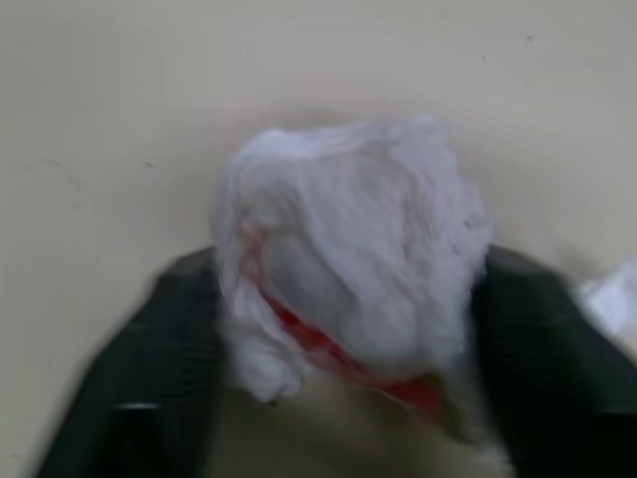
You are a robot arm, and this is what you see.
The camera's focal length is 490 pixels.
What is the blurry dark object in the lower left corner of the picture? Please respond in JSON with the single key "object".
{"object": "gripper finger"}
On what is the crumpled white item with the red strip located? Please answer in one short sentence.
The crumpled white item is on a pale, beige surface.
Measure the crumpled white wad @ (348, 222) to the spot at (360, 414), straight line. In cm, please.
~4.2 cm.
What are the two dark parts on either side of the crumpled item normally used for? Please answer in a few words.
Grasping and holding things
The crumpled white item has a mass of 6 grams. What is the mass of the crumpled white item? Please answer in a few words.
6 grams
